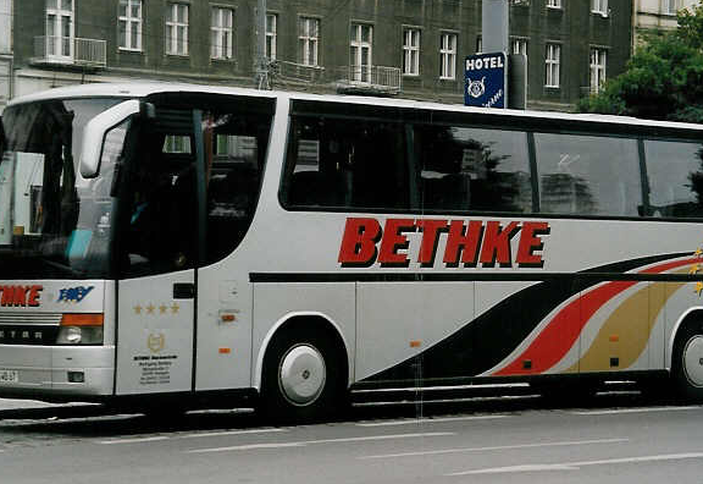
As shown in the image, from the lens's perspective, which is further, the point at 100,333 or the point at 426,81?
the point at 426,81

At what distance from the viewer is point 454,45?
200 ft

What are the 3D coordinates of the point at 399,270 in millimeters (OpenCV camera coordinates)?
(515, 306, 17773)

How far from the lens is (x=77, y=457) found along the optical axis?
13.3 meters

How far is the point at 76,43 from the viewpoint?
5051 cm

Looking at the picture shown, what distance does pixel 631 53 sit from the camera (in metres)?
66.1

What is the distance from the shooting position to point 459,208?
1831 centimetres

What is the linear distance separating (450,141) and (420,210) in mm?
945

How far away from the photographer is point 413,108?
58.9 ft

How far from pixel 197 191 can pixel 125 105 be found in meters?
1.11

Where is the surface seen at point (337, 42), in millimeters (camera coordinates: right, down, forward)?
(-485, -6884, 57296)

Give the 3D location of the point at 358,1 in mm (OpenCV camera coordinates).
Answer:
(233, -8363, 57871)

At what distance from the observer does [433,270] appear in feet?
59.3

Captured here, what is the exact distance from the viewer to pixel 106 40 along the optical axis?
51.3m

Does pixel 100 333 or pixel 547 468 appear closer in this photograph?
pixel 547 468

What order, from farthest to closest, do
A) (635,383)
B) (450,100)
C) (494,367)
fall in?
(450,100), (635,383), (494,367)

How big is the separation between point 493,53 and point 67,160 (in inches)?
268

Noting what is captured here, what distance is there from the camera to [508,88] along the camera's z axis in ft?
67.8

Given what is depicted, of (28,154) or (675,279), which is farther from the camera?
(675,279)

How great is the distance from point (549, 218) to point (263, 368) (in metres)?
4.40

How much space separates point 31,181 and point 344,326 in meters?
3.62

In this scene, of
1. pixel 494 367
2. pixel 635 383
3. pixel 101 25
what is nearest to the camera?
pixel 494 367

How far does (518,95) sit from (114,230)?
707 centimetres
